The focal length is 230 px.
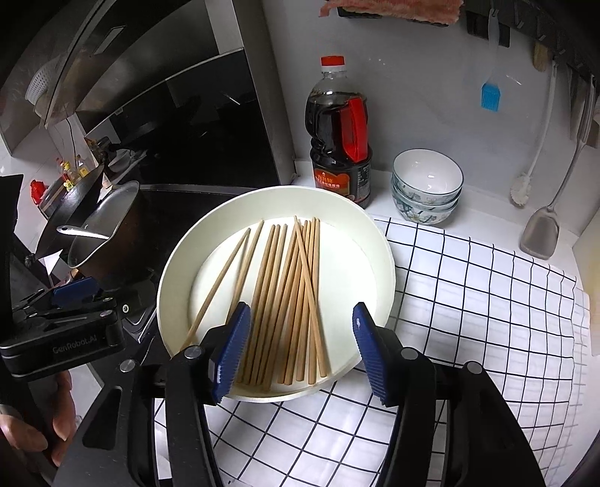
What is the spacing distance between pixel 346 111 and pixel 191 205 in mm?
410

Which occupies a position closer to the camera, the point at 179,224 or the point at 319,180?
the point at 319,180

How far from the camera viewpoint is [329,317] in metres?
0.268

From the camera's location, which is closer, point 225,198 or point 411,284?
point 411,284

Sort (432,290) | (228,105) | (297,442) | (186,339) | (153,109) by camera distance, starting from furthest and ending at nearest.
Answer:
1. (153,109)
2. (228,105)
3. (432,290)
4. (186,339)
5. (297,442)

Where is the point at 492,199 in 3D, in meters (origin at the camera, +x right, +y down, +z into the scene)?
(0.376, -0.110, 0.328)

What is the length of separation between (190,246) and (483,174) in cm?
52.1

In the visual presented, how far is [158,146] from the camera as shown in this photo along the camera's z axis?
460 millimetres

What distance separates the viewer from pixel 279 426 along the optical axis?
0.698ft

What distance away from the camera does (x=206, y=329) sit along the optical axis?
278 mm

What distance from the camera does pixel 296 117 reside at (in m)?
0.390

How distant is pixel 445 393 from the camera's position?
0.200 feet

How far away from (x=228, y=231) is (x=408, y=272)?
28.6 cm

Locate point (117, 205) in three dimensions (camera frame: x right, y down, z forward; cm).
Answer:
(-37.2, -10.2, 34.9)

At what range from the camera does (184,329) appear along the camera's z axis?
273mm

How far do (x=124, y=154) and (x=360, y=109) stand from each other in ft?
3.758

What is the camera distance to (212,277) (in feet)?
1.077

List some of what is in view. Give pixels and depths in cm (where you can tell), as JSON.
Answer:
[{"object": "wide white bowl", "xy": [386, 270], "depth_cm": 24.0}, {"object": "soy sauce bottle", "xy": [339, 135], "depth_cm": 29.3}, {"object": "checked cloth", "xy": [469, 300], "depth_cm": 26.5}, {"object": "metal spatula", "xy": [540, 232]}]
